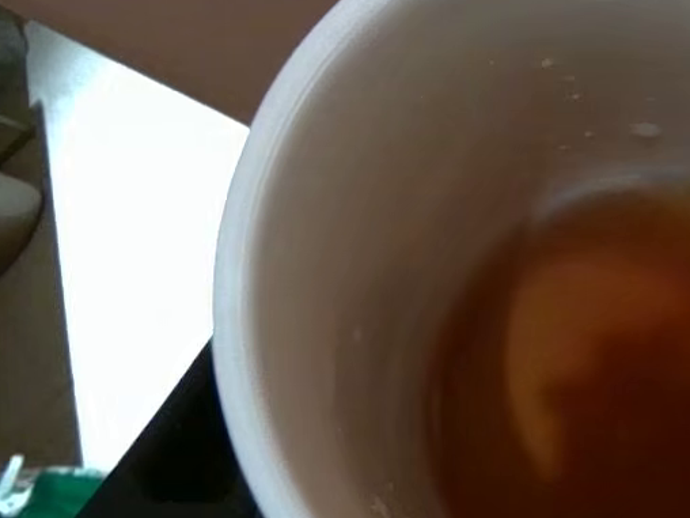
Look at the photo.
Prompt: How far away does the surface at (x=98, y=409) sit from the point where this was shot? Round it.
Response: 1.8 metres.

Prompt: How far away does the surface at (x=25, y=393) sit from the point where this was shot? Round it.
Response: 2.0 metres.

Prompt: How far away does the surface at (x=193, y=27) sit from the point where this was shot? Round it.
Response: 0.5 metres.

